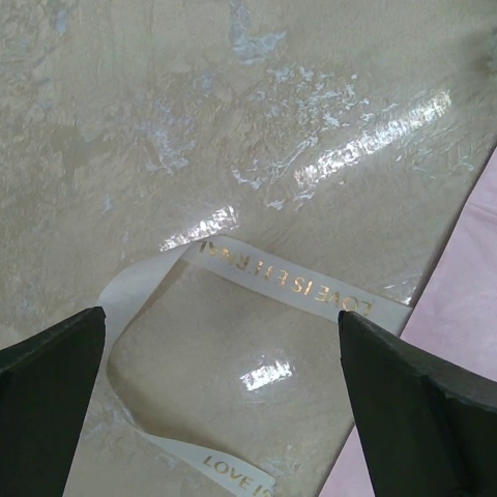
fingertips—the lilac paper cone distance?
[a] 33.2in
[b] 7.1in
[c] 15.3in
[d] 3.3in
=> [b]
